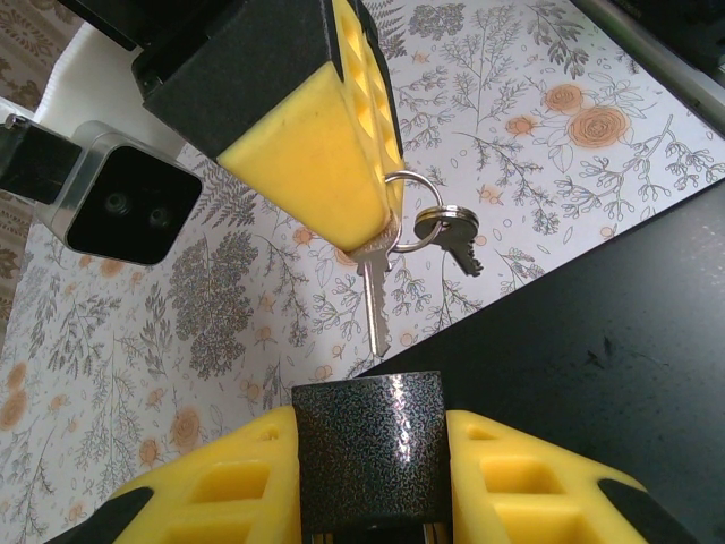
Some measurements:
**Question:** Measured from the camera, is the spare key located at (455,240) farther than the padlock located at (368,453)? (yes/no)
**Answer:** yes

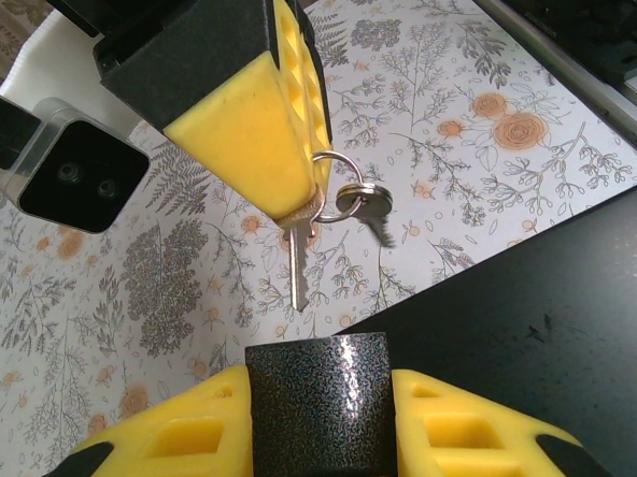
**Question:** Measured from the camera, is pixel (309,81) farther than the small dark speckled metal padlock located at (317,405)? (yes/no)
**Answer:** yes

